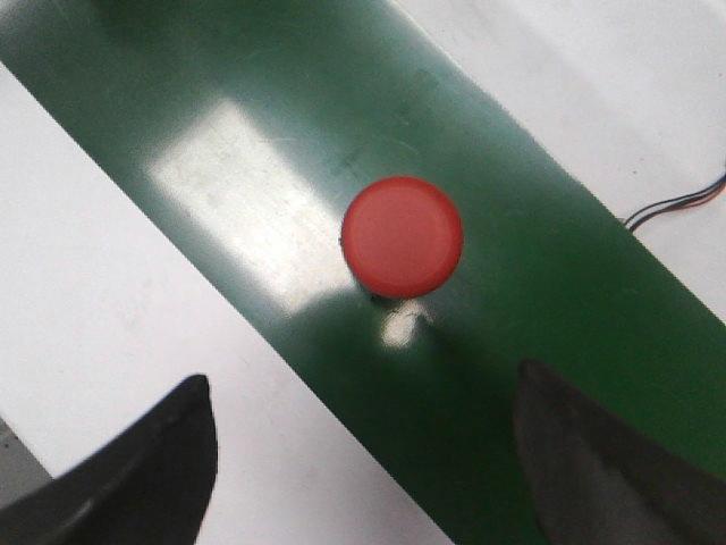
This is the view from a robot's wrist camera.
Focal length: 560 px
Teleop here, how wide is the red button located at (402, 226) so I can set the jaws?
Approximately 3.2 cm.
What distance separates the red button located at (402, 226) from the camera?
About 14.7 cm from the camera.
